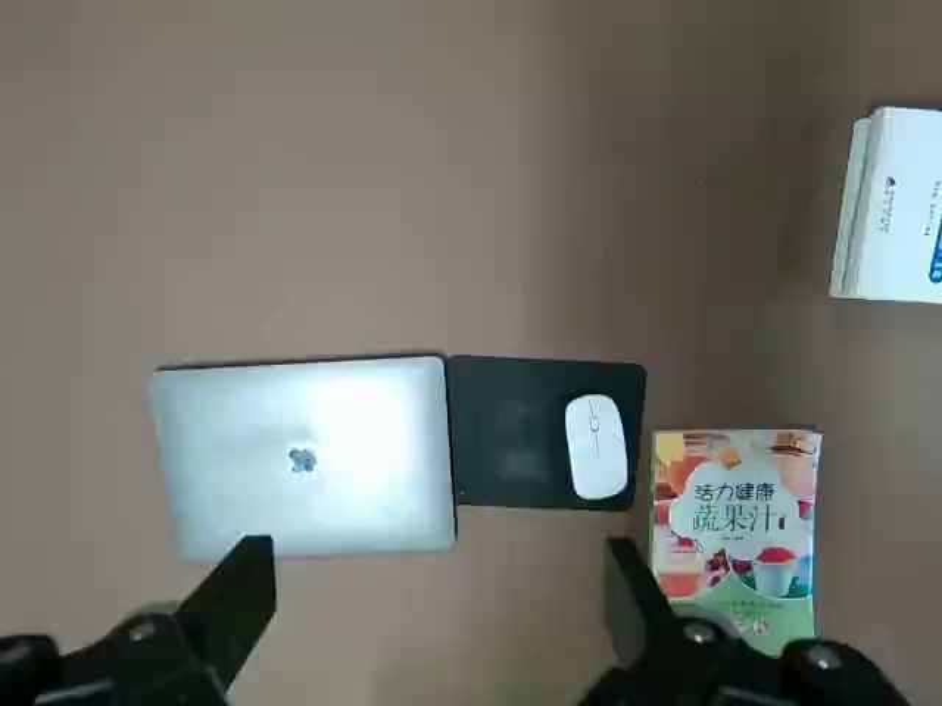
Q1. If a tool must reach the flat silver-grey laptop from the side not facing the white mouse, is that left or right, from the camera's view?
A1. left

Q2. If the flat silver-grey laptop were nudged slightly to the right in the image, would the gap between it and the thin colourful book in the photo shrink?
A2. yes

